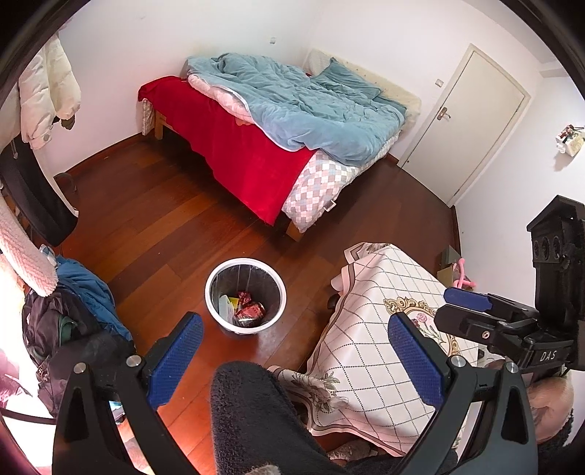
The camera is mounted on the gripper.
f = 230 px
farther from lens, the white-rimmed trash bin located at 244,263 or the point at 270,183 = The point at 270,183
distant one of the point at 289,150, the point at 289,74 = The point at 289,74
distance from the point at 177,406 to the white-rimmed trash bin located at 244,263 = 23.3 inches
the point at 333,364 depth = 17.7 inches
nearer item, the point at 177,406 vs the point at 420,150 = The point at 177,406
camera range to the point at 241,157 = 38.9 inches
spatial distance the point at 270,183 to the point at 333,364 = 31.2 inches
